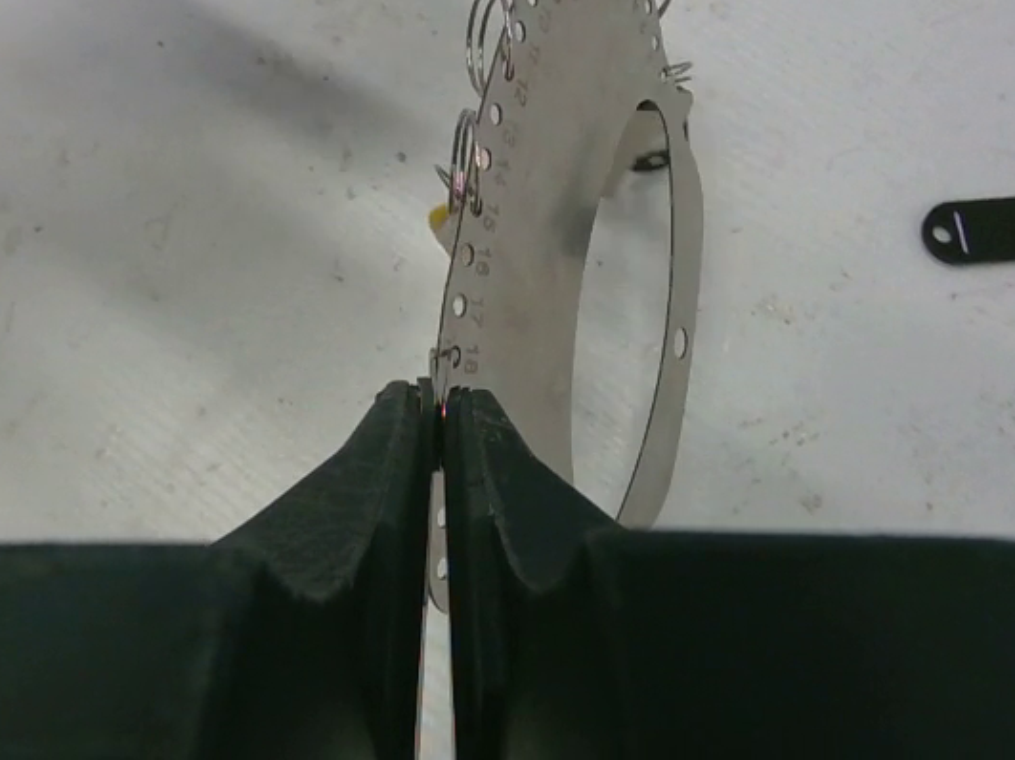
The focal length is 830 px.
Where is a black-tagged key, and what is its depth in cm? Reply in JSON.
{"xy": [1004, 230], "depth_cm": 26.5}
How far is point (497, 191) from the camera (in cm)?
15.9
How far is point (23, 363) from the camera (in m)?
0.302
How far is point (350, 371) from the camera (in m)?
0.285
